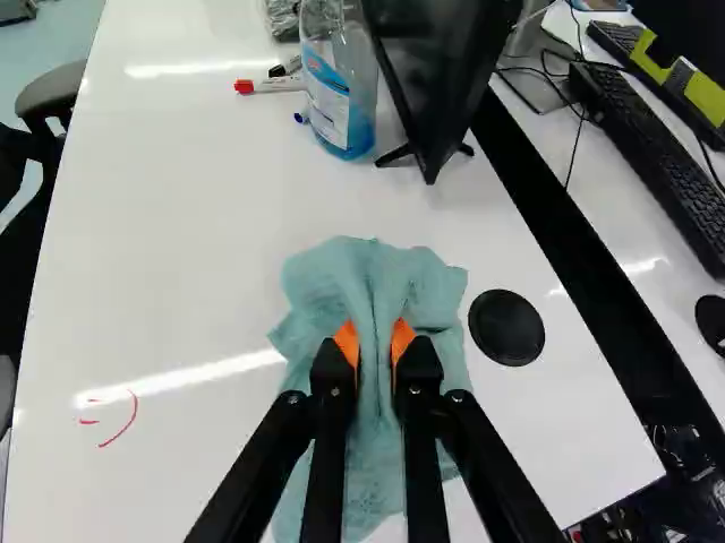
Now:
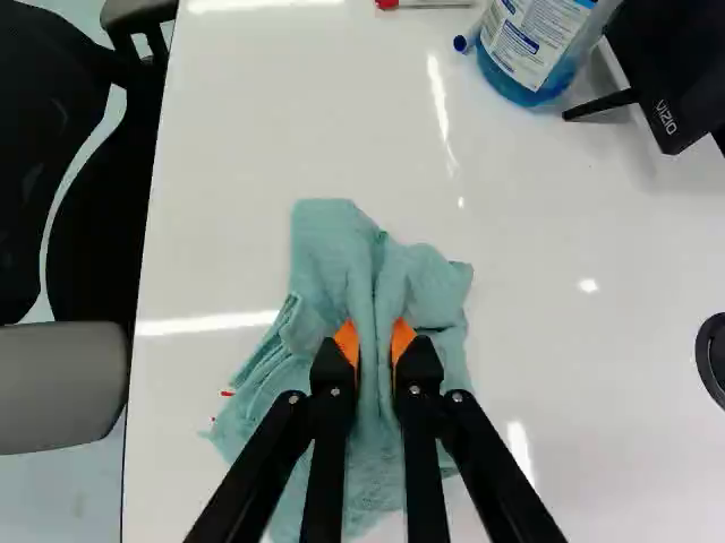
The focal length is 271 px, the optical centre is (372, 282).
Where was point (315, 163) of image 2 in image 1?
[178, 214]
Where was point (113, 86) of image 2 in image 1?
[29, 162]
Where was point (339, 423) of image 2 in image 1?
on the gripper
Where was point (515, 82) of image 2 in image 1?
[332, 144]
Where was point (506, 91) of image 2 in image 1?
[332, 151]
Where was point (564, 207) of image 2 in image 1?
[372, 229]
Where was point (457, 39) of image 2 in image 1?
[296, 115]
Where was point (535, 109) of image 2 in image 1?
[356, 161]
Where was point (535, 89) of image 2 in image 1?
[345, 149]
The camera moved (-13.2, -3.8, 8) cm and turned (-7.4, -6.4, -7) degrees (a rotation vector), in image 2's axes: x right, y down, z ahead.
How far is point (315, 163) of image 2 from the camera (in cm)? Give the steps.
Same point in image 1: (178, 214)
Lens distortion: small
Corrected for the turn = (178, 214) rotated by (7.4, 6.4, 7) degrees = (224, 160)
Parallax in x = 224 - 315 = -91 px
Pixels from centre = 224 - 372 = -148 px
Depth = (focal length * move right - pixels from centre * move ahead) / parallax = (271 * (-13.2) - (-148) * 8) / (-91) = (-3577.2 - (-1184)) / (-91) = -2393.2 / (-91) = 26.3 cm
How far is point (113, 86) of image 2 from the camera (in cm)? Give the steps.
Same point in image 1: (29, 162)
Lens distortion: too large to triangulate
Depth by eye ≈ 51.3 cm
